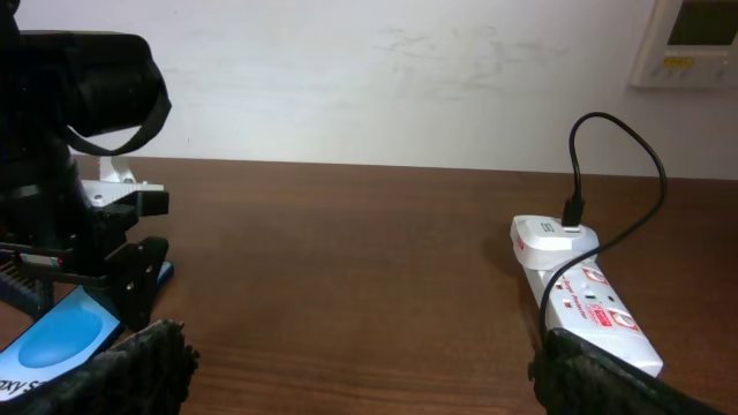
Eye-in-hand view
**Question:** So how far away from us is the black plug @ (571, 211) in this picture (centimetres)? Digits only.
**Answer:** 34.5

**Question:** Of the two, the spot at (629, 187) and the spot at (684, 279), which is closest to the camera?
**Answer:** spot at (684, 279)

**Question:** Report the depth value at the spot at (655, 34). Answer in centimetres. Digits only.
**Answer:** 49.8

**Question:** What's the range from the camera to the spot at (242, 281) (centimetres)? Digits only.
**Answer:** 37.1

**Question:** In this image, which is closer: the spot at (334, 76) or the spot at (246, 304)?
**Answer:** spot at (246, 304)

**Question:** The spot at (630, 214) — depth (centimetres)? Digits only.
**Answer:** 49.5

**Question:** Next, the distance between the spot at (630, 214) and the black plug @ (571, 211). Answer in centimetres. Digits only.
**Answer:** 22.1

